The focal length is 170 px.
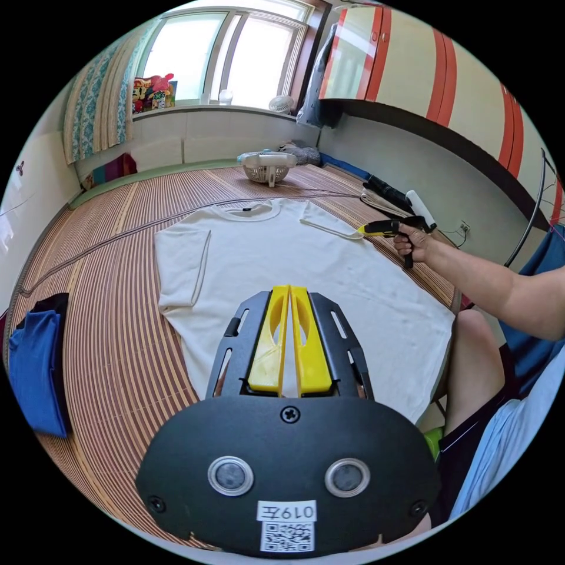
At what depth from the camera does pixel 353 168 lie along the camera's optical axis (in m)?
1.509

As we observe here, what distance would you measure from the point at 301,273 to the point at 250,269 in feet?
0.404

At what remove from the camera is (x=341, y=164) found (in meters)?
1.592

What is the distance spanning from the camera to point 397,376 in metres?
0.283

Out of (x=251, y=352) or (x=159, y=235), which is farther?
(x=159, y=235)

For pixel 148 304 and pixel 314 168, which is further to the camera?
pixel 314 168

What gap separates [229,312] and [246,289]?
64 millimetres

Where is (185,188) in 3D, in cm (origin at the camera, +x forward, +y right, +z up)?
(72.1, -55.4, 54.6)

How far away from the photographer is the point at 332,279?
421 mm

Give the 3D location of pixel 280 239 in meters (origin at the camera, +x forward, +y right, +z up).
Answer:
(0.482, -0.015, 0.143)

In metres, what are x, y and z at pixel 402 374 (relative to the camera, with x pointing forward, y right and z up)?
(0.288, 0.262, -0.193)

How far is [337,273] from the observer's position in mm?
441

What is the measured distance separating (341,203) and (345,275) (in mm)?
620

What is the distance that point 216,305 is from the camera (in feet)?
0.983

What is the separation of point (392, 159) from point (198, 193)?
201.9 cm

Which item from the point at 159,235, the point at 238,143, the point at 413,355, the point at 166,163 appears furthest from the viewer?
the point at 238,143

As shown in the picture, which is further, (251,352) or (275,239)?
(275,239)

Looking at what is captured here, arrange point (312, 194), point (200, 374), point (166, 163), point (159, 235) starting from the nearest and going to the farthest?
1. point (200, 374)
2. point (159, 235)
3. point (312, 194)
4. point (166, 163)

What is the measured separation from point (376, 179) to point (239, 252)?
1.013 meters

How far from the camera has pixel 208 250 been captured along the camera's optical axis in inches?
15.39

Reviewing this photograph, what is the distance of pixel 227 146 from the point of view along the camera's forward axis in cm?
135.3

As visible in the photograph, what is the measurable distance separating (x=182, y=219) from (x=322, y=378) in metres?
0.651

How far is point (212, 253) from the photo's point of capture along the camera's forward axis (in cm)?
38.7
